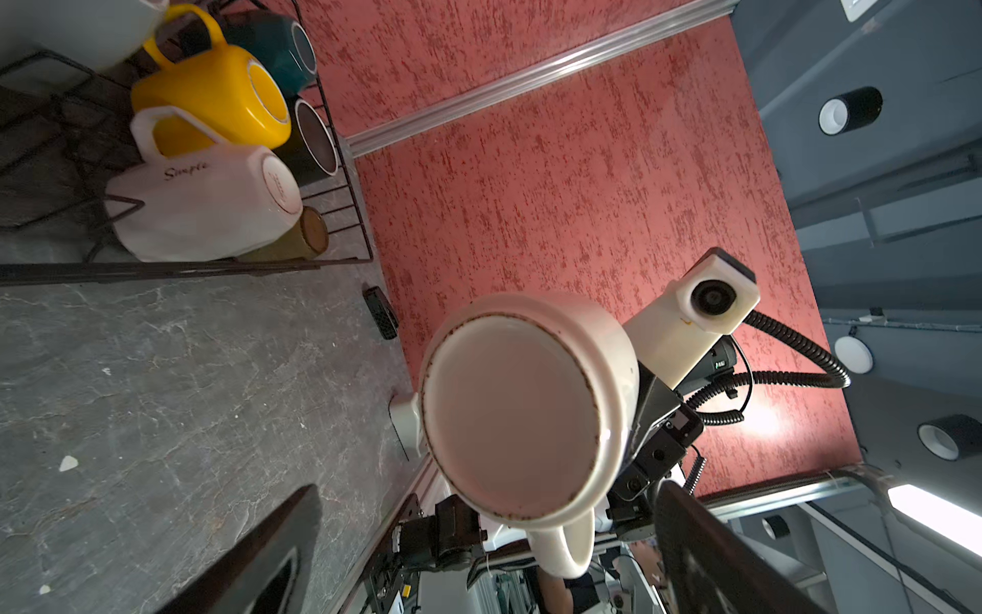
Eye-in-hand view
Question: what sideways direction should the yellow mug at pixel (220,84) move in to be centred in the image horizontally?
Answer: Right

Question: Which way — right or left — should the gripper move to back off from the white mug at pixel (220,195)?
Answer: Right

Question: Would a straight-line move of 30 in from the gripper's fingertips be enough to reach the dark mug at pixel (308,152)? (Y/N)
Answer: Y

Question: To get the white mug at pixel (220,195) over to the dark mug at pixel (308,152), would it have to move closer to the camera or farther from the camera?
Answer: Farther

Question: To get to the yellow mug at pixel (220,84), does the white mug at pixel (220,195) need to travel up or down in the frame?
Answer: Up

